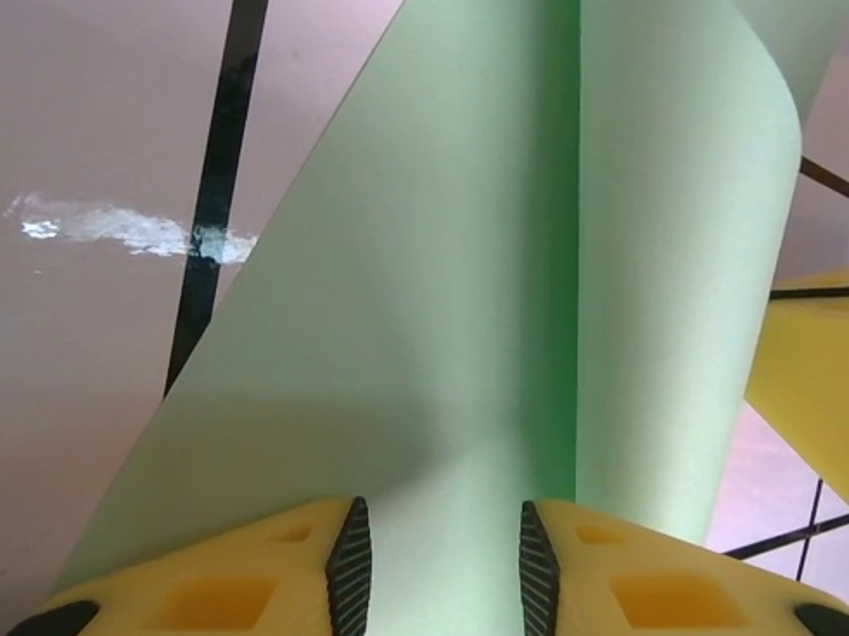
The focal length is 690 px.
how much further forward from the jaw tips to the pale green paper at <386, 358>
Answer in centimeters. Tell me briefly.
=> 1.1 centimeters from the fingertips.
Need the left-right offset of the pale green paper at <386, 358> wrt the fingertips. Answer in centimeters. Answer in a sentence.
=> It's 0.8 centimeters to the left.
